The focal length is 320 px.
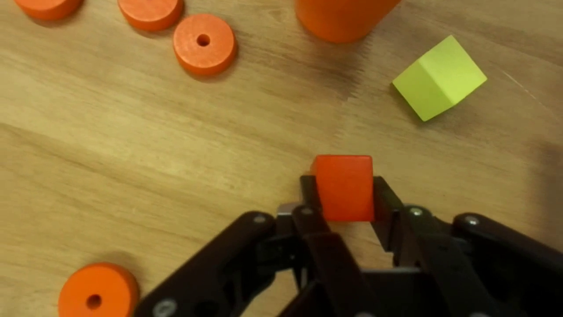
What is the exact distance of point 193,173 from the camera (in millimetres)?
189

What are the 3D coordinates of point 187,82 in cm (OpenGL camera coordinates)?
(-5.8, 4.7, -19.7)

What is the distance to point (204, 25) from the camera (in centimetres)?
19.3

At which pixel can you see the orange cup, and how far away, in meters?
(342, 18), 0.176 meters

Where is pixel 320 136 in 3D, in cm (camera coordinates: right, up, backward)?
(2.3, 1.5, -20.1)

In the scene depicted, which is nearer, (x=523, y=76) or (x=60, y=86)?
(x=60, y=86)

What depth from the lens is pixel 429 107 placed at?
19.8 centimetres

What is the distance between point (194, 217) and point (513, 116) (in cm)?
21.8

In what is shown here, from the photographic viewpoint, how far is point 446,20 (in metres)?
0.224

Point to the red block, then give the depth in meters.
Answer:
(344, 176), 0.161 meters

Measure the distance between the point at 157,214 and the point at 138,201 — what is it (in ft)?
0.042

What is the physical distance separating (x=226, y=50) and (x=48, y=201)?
130mm

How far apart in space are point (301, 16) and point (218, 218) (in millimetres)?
134

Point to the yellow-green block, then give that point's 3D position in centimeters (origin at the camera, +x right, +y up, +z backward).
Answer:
[440,79], at (9.0, 4.6, -18.4)

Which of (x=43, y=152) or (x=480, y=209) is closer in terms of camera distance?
(x=43, y=152)

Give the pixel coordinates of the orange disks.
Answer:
(213, 52)

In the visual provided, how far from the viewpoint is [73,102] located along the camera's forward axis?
18.7 centimetres

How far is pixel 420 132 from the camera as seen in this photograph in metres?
0.209

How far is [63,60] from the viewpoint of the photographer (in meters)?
0.190

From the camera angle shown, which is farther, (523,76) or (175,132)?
(523,76)

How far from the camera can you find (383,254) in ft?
0.637
